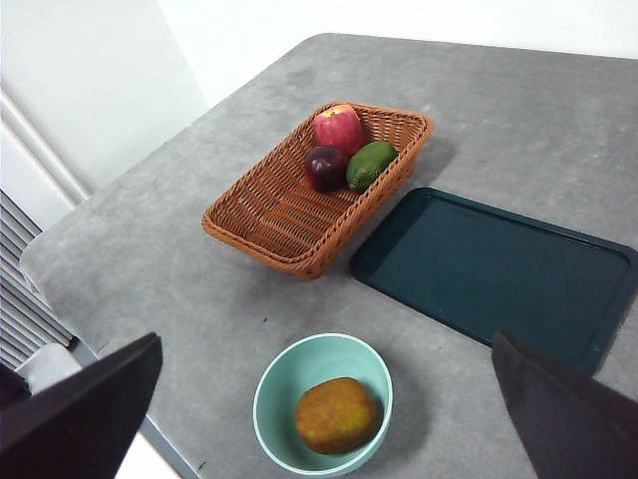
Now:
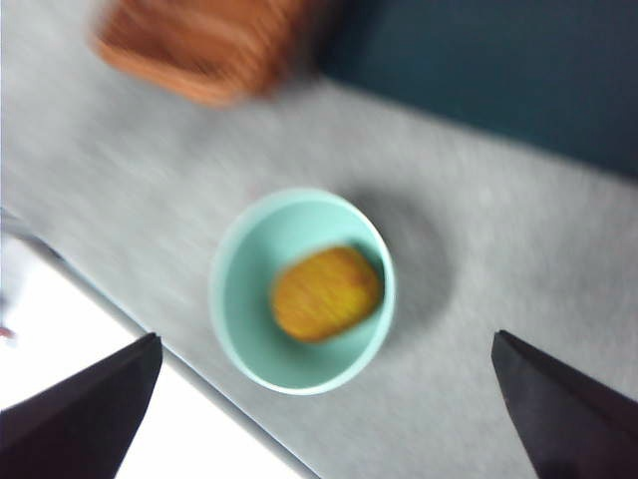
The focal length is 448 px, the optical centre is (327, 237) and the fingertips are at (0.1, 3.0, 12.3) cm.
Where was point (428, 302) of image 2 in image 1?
[409, 440]
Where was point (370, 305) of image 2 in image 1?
[370, 426]
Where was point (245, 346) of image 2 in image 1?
[269, 440]
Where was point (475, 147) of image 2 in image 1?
[450, 335]
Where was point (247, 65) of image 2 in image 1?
[315, 255]
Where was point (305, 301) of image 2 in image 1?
[324, 411]
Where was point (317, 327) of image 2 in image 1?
[329, 432]
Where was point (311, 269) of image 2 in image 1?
[331, 388]
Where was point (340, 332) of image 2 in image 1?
[343, 446]
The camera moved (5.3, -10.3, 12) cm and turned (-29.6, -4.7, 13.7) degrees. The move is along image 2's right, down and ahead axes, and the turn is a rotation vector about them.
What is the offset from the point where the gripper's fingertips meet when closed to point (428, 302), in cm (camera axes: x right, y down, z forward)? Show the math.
In image 1: (409, 440)
Lens distortion: small
Without the rotation = (409, 440) rotated by (29.6, 4.7, -13.7) degrees = (457, 172)
Shift in y = 172 − 302 = -130 px
Pixels from centre = 172 − 237 = -65 px
Depth = (focal length × move down − pixels from centre × move ahead) ÷ shift = (448 × (-10.3) − (-65) × 12) ÷ (-130) = (-4614.4 − (-780)) ÷ (-130) = -3834.4 ÷ (-130) = 29.5 cm
Right of the camera = (x − centre x) × depth ÷ focal length = (428 − 327) × 29.5 ÷ 448 = 6.7 cm
Down from the camera = (y − centre y) × depth ÷ focal length = (302 − 237) × 29.5 ÷ 448 = 4.3 cm
From the fingertips = (right, down, depth) − fingertips = (6.7, 4.3, 29.5) − (0.1, 3.0, 12.3) = (6.6, 1.3, 17.2) cm
Between the fingers? no
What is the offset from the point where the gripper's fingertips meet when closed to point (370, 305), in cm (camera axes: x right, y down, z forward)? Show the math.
In image 1: (370, 426)
Lens distortion: small
Without the rotation = (370, 426) rotated by (29.6, 4.7, -13.7) degrees = (418, 168)
Shift in y = 168 − 305 = -137 px
Pixels from centre = 168 − 237 = -69 px
Depth = (focal length × move down − pixels from centre × move ahead) ÷ shift = (448 × (-10.3) − (-69) × 12) ÷ (-137) = (-4614.4 − (-828)) ÷ (-137) = -3786.4 ÷ (-137) = 27.6 cm
Right of the camera = (x − centre x) × depth ÷ focal length = (370 − 327) × 27.6 ÷ 448 = 2.6 cm
Down from the camera = (y − centre y) × depth ÷ focal length = (305 − 237) × 27.6 ÷ 448 = 4.2 cm
From the fingertips = (right, down, depth) − fingertips = (2.6, 4.2, 27.6) − (0.1, 3.0, 12.3) = (2.5, 1.2, 15.3) cm
Between the fingers? no
